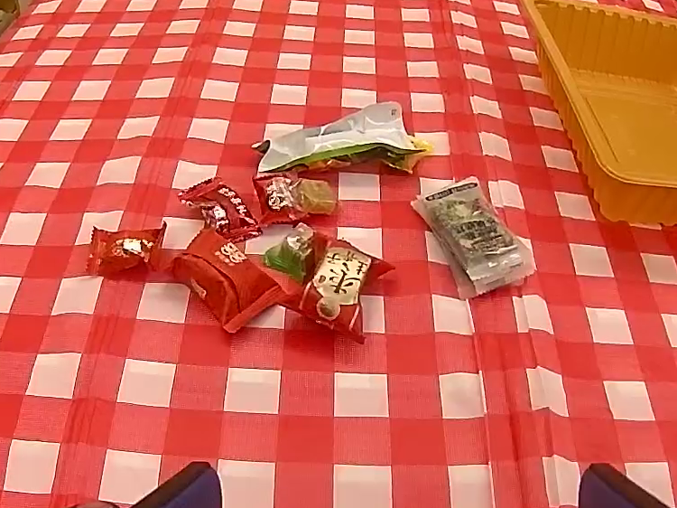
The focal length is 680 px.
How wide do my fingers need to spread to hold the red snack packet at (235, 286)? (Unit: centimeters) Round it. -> Approximately 4 cm.
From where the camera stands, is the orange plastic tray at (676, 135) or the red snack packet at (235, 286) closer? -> The nearer one is the red snack packet.
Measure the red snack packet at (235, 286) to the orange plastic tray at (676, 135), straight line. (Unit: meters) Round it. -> It comes to 0.43 m.
